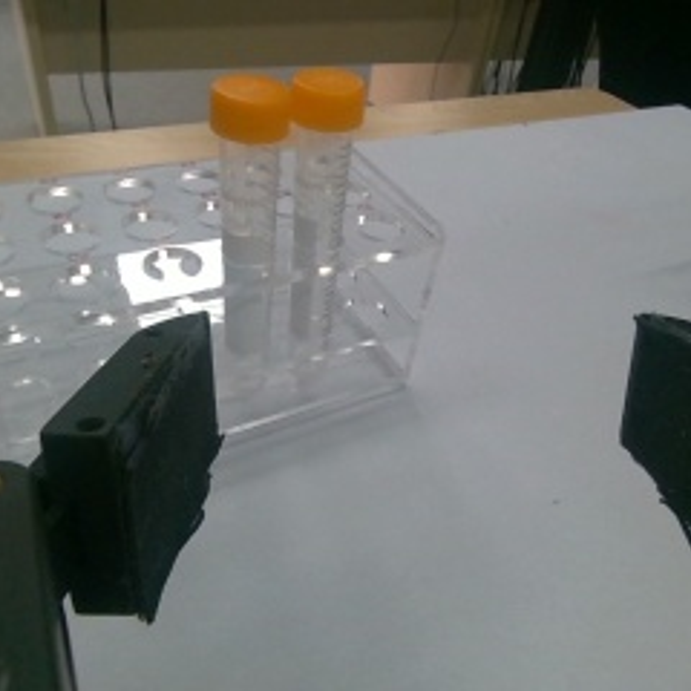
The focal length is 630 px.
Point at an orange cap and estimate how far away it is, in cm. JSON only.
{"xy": [329, 90], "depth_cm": 16.8}
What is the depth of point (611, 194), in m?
0.42
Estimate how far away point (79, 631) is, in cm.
17.1
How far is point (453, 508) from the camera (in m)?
0.22
